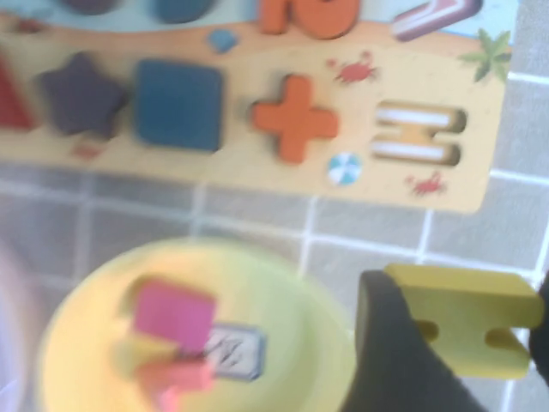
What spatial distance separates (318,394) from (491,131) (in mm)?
131

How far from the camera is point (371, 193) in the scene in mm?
215

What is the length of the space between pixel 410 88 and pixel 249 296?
10.9 centimetres

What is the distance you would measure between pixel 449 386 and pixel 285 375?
16.9cm

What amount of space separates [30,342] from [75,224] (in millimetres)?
58

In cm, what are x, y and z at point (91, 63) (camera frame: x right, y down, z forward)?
(-7.0, -5.9, 20.8)

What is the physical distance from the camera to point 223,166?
217mm

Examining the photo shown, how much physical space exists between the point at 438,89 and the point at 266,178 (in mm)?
77

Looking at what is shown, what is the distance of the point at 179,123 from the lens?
20.6cm

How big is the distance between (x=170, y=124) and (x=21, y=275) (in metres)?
0.10

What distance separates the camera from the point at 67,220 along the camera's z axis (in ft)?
0.75

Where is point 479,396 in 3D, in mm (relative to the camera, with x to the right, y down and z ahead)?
(93, 81, 230)

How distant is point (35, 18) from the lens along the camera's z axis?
0.21 meters

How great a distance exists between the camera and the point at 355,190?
21.5 cm

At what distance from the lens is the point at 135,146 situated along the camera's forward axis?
0.22m

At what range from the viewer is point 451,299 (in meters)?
0.12

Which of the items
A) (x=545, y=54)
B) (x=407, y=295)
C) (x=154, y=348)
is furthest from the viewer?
(x=154, y=348)

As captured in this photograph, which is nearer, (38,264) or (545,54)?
(545,54)

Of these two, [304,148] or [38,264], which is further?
[38,264]

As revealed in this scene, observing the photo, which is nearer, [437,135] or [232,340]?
[437,135]

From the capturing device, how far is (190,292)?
0.22 metres

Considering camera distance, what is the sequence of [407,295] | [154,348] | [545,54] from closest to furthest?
1. [407,295]
2. [545,54]
3. [154,348]

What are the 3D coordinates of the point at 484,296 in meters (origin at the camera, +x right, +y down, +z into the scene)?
(0.048, 0.019, 0.116)
